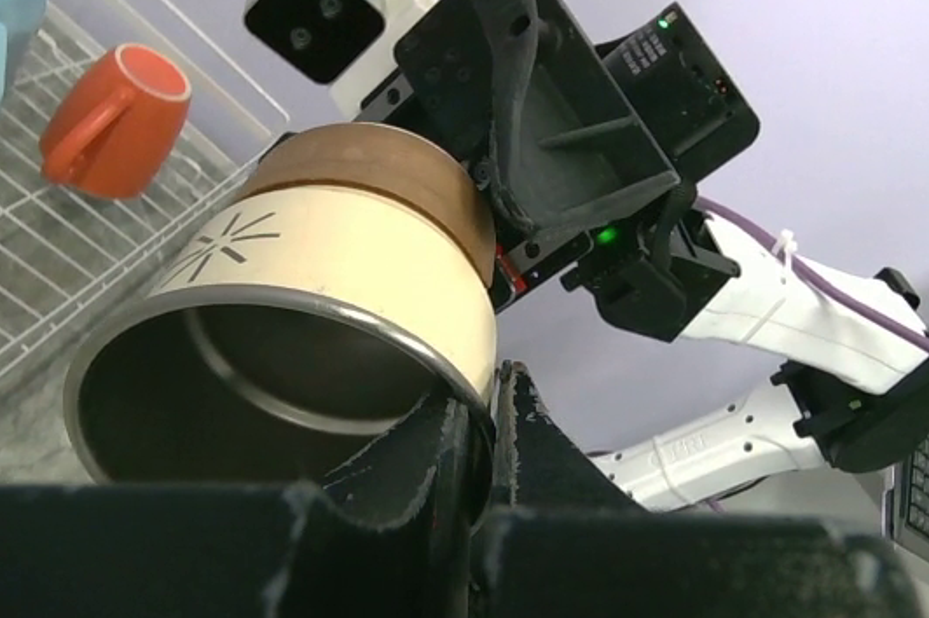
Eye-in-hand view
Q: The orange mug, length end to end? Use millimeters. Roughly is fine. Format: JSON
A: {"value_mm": 121}
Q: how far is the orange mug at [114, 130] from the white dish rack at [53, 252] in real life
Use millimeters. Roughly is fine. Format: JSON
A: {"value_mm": 113}
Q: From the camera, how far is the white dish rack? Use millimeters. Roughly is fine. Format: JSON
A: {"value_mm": 530}
